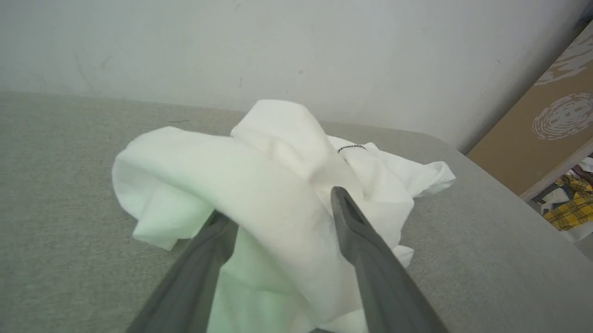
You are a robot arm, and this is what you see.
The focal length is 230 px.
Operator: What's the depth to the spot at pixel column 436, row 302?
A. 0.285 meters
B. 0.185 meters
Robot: B.
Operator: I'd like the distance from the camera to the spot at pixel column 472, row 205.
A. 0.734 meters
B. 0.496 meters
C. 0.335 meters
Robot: C.
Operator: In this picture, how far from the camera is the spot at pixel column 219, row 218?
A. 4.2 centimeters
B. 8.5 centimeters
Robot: B.
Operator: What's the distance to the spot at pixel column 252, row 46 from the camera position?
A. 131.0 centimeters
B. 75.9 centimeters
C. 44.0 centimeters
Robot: C.
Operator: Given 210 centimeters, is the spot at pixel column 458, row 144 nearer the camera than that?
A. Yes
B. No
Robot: A.
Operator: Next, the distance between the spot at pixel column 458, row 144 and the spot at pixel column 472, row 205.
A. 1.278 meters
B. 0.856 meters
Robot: B.
